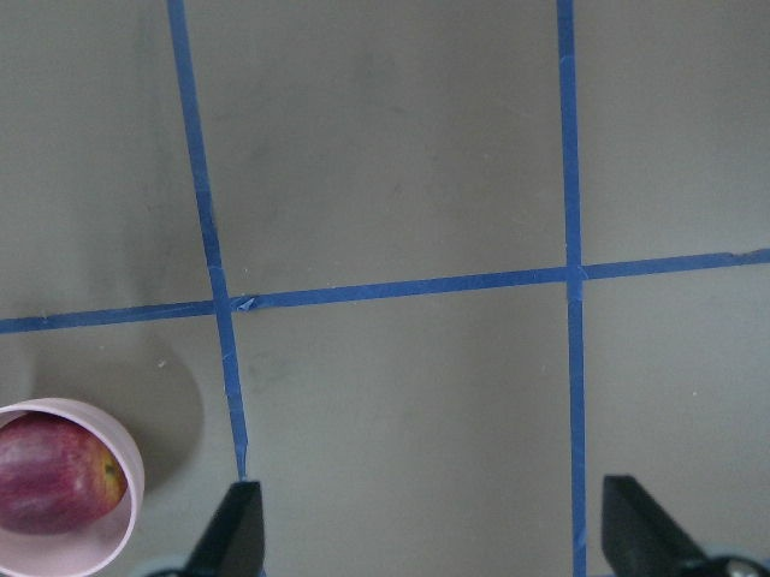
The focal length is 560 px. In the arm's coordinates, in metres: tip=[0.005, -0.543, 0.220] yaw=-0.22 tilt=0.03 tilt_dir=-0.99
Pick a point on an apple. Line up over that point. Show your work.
Apple: at (63, 480)
Spot straight below the gripper: (401, 337)
Error right in the picture ≈ -0.201 m
Error up in the picture ≈ -0.068 m
Picture right, in the arm's axes = (cos(yaw), sin(yaw)) = (cos(-0.22), sin(-0.22)) = (0.976, -0.218)
Picture up, in the arm's axes = (-sin(yaw), cos(yaw)) = (0.218, 0.976)
Move = error right · picture right + error up · picture up = -0.201 · (0.976, -0.218) + (-0.068) · (0.218, 0.976) = (-0.211, -0.023) m
Target = tip + move = (0.005, -0.543) + (-0.211, -0.023) = (-0.206, -0.566) m
Length of the move = √((-0.211)² + (-0.023)²) = 0.212 m
Lined up already (within 0.02 m)? 0.212 ≥ 0.02, so no
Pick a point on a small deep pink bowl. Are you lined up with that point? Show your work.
Small deep pink bowl: at (76, 553)
Spot straight below the gripper: (401, 337)
Error right in the picture ≈ -0.214 m
Error up in the picture ≈ -0.130 m
Picture right, in the arm's axes = (cos(yaw), sin(yaw)) = (cos(-0.22), sin(-0.22)) = (0.976, -0.218)
Picture up, in the arm's axes = (-sin(yaw), cos(yaw)) = (0.218, 0.976)
Move = error right · picture right + error up · picture up = -0.214 · (0.976, -0.218) + (-0.130) · (0.218, 0.976) = (-0.237, -0.080) m
Target = tip + move = (0.005, -0.543) + (-0.237, -0.080) = (-0.232, -0.623) m
Length of the move = √((-0.237)² + (-0.080)²) = 0.250 m
Lined up (within 0.02 m)? 0.250 ≥ 0.02, so no
